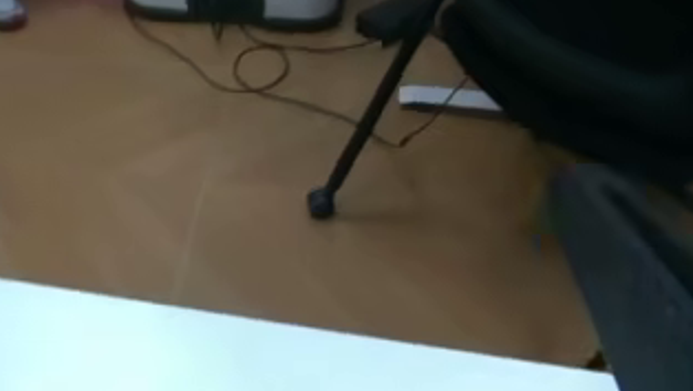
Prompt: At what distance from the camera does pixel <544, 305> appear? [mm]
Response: 1314

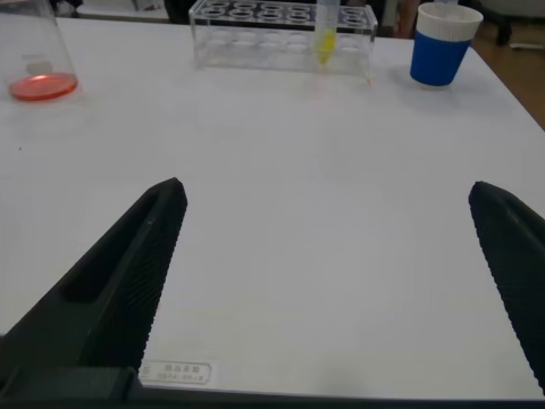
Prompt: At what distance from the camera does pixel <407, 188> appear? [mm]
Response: 335

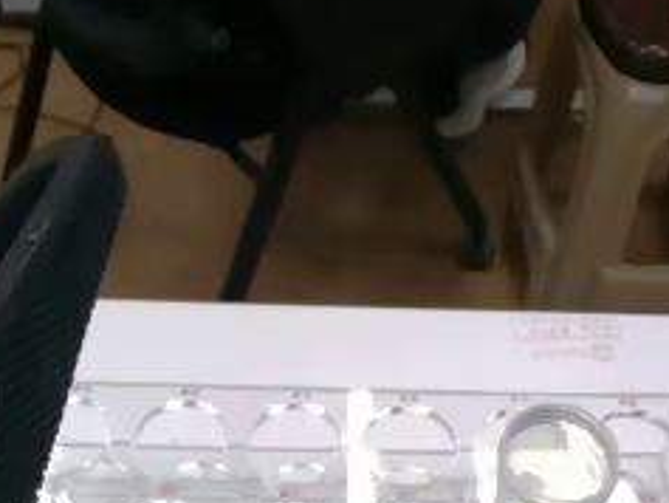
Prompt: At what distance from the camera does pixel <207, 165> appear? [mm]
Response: 1639

